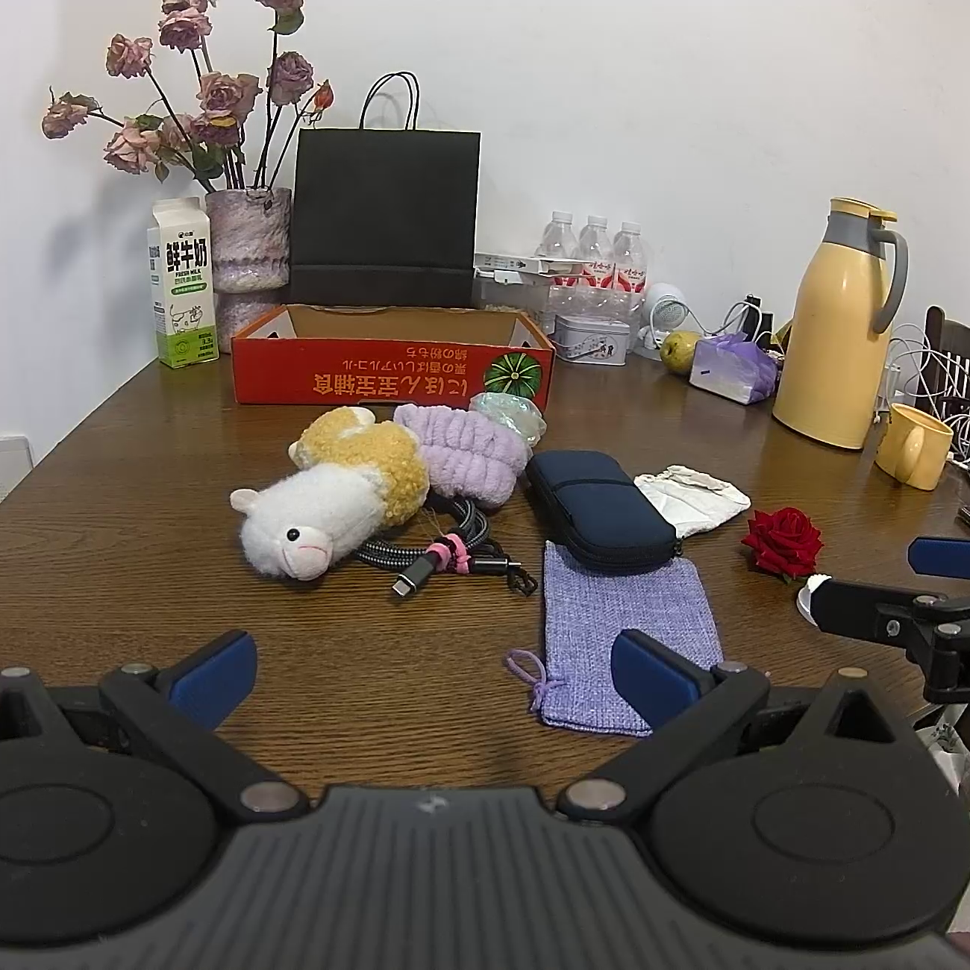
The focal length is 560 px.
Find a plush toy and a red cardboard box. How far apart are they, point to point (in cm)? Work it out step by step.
Plush toy: at (360, 480), depth ≈ 30.1 cm
Red cardboard box: at (302, 355), depth ≈ 52.8 cm
Offset across the image ≈ 15.9 cm
Depth offset = 52.8 − 30.1 = 22.7 cm
Distance = √(offset across the image² + depth offset²) = √(15.9² + 22.7²) = 27.7 cm
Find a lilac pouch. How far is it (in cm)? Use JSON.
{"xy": [588, 607], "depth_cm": 28.8}
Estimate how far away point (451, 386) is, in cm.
54.7
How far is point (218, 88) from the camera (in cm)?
48.4
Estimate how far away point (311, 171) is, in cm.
64.9
